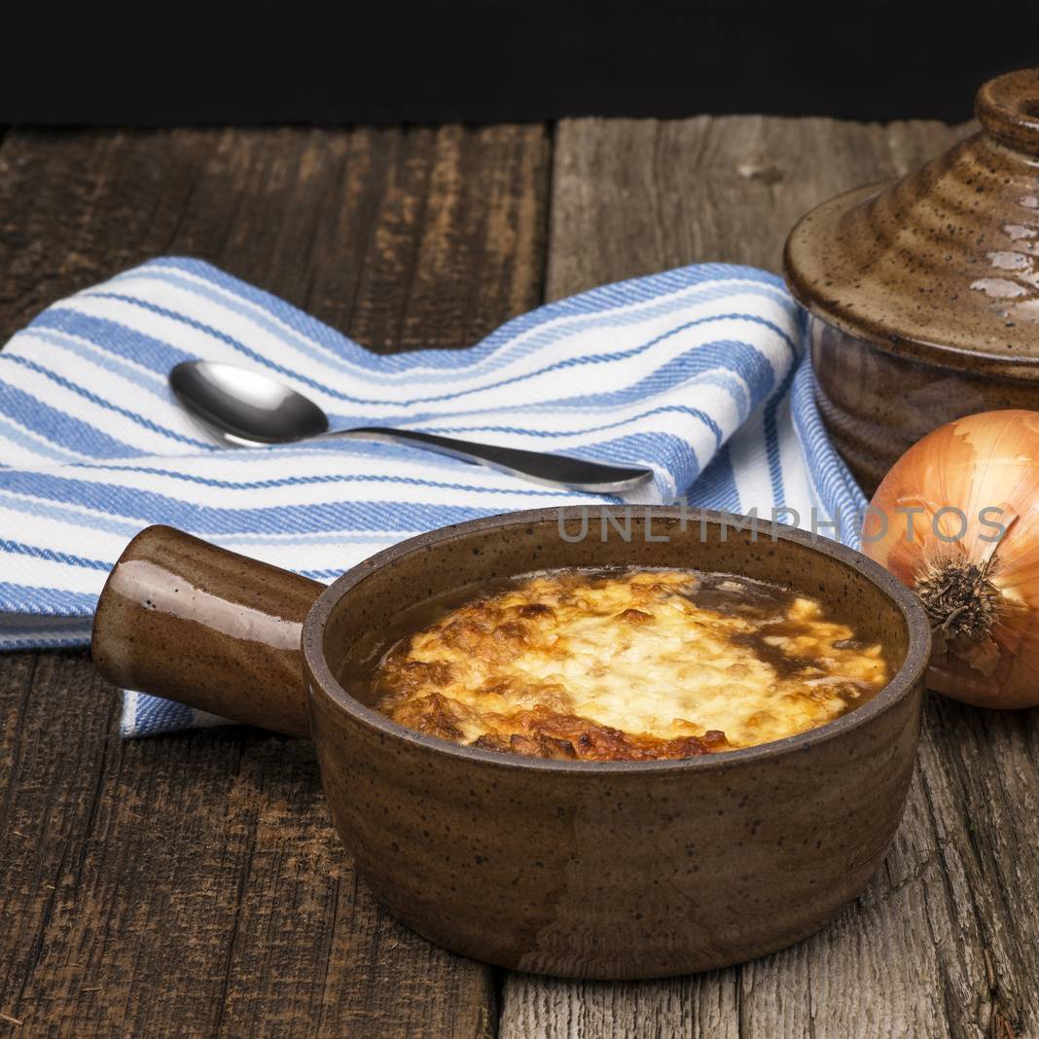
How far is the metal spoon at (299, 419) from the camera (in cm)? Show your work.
Edge pixels: (170, 373), (641, 489)
True size parallel to the image plane ≈ 12.8 cm
Size in pixels = sqrt((641 - 170)^2 + (489 - 373)^2) = 485 px
Focal length ≈ 4130 px
Distance from the camera = focal length * true size / size in pixels = 4130 * 12.8 / 485 = 109.0 cm
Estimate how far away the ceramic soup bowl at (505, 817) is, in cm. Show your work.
Edge pixels: (94, 660), (926, 660)
True size parallel to the image plane ≈ 17.3 cm
Size in pixels = 926 - 94 = 832 px
Distance from the camera = focal length * true size / size in pixels = 4130 * 17.3 / 832 = 85.9 cm
